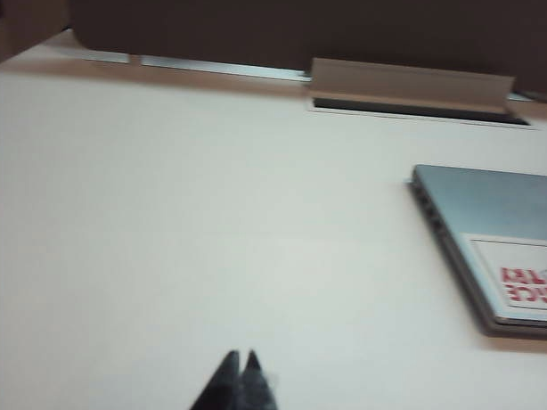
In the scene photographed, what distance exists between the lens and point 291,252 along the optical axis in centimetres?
34.6

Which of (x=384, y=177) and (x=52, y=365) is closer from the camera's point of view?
(x=52, y=365)

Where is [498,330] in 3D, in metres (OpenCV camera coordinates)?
(0.159, 0.088, 0.284)

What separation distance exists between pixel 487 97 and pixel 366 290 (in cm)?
59.5

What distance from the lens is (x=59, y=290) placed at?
290 mm

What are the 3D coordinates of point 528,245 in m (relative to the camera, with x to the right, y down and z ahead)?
(0.223, 0.035, 0.351)

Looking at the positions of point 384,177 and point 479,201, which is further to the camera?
point 384,177

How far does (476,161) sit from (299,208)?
11.12 inches

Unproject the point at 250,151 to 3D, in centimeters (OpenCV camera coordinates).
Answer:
(-2.8, -6.7, 50.1)

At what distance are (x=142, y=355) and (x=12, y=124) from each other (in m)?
0.39

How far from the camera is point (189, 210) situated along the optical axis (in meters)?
0.38

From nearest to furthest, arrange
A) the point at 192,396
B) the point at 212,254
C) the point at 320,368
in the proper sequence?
the point at 192,396, the point at 320,368, the point at 212,254

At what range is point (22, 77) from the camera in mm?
640

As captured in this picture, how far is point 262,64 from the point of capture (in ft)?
2.40

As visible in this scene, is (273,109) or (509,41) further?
(509,41)

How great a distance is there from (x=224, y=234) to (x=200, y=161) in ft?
0.45

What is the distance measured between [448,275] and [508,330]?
6.5 cm

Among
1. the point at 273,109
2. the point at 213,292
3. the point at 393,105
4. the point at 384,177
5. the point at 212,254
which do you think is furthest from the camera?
the point at 393,105

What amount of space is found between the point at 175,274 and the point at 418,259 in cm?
20.6

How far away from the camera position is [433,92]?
28.88 inches

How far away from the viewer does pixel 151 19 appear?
0.69 metres

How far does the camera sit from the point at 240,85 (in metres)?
0.71

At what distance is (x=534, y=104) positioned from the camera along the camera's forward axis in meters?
0.79
